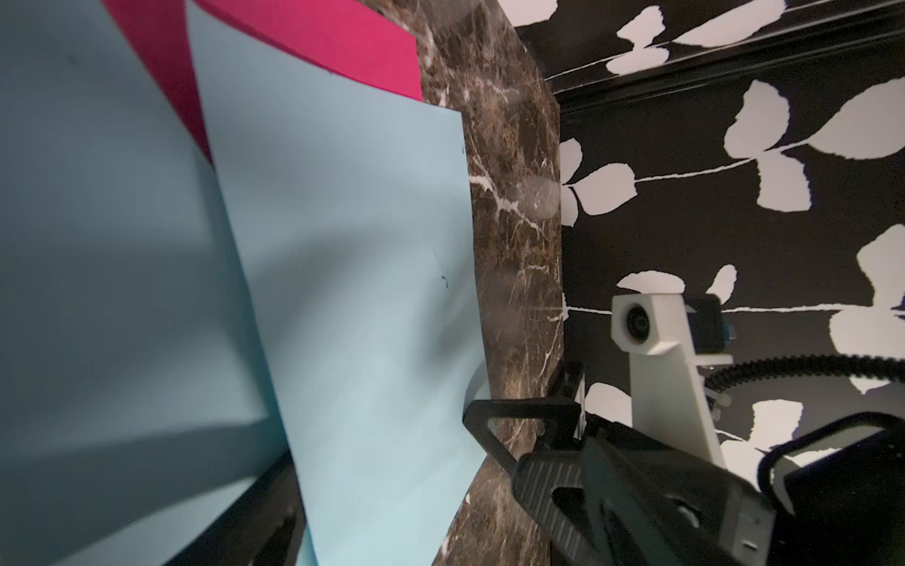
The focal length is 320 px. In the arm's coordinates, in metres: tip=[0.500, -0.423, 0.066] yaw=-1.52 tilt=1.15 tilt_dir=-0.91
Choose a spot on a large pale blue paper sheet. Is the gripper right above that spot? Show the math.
Large pale blue paper sheet: at (341, 160)
Going straight down, the gripper lands at: (352, 430)
Gap right in the image ≈ -0.012 m
Gap up in the image ≈ 0.089 m
Image right, in the arm's axes = (cos(yaw), sin(yaw)) = (cos(-1.52), sin(-1.52)) = (0.051, -0.999)
Image up, in the arm's axes = (-sin(yaw), cos(yaw)) = (0.999, 0.051)
Move = gap right × image right + gap up × image up = -0.012 × (0.051, -0.999) + 0.089 × (0.999, 0.051) = (0.088, 0.017) m
Goal = tip + move = (0.500, -0.423) + (0.088, 0.017) = (0.588, -0.406) m
Length of the move = √(0.088² + 0.017²) = 0.090 m
Lined up (within 0.02 m)? 0.090 ≥ 0.02, so no
